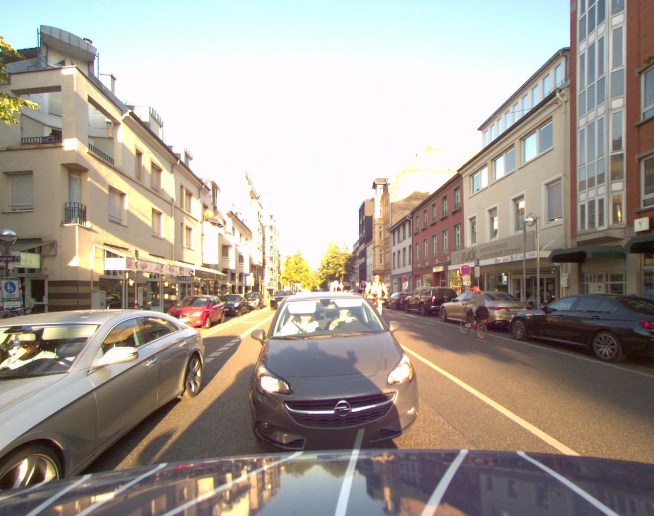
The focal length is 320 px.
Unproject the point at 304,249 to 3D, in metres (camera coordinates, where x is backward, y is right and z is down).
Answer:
(-68.28, -4.29, -1.61)

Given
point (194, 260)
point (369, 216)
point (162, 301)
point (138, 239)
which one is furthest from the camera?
point (369, 216)

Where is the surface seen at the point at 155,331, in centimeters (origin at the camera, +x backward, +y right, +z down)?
(-428, -218, 96)

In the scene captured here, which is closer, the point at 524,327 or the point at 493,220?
the point at 524,327

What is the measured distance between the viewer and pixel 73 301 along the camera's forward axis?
13582 millimetres

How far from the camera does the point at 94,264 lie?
14799mm

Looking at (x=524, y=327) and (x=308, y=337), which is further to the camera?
(x=524, y=327)

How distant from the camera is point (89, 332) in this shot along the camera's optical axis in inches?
137

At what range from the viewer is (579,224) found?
11717 millimetres

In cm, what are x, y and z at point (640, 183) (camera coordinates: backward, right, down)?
(-980, 1024, -242)

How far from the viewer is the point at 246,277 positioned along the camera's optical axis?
45769mm

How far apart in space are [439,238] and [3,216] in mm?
25781

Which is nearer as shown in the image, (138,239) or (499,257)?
(499,257)

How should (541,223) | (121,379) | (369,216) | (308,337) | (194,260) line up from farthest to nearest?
(369,216) > (194,260) > (541,223) > (308,337) > (121,379)

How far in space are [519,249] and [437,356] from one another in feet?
32.1

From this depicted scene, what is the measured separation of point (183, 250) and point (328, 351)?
23.5 m

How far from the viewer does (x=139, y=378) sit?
3.47 metres

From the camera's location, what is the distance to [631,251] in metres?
8.65

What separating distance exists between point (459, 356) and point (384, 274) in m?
41.0

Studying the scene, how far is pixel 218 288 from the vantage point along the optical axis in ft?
109

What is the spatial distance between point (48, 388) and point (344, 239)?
56159 millimetres

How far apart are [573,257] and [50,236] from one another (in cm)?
2075

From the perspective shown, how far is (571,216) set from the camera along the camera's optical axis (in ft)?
41.3
